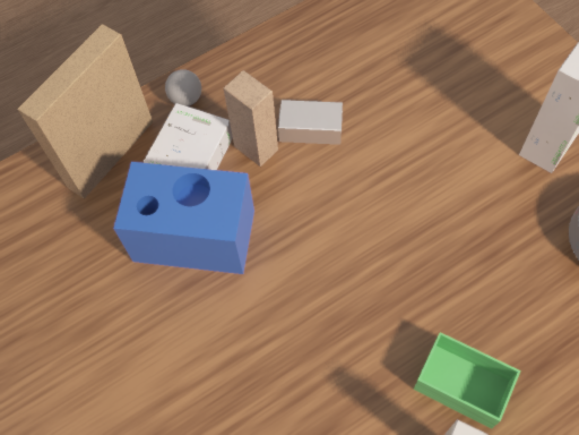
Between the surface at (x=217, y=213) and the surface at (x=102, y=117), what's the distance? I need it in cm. 13.8
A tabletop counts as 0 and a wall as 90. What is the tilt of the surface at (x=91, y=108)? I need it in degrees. 90
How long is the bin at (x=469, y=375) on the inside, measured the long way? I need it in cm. 6.2
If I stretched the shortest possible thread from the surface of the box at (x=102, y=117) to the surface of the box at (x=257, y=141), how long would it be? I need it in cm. 8.4
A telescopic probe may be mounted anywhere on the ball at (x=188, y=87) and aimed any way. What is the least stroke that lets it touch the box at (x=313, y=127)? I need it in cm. 7.8
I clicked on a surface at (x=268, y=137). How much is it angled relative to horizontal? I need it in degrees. 90
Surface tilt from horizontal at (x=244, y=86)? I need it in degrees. 0
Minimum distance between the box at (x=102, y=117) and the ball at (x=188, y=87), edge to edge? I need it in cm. 2.3
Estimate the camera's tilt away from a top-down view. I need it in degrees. 26
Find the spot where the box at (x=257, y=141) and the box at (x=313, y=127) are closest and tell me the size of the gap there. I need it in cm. 0.7
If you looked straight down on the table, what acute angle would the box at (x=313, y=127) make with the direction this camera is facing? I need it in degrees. 81
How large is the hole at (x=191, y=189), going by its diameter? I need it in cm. 3.0
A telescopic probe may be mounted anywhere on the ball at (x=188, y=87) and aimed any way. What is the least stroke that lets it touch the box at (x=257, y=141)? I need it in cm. 5.6
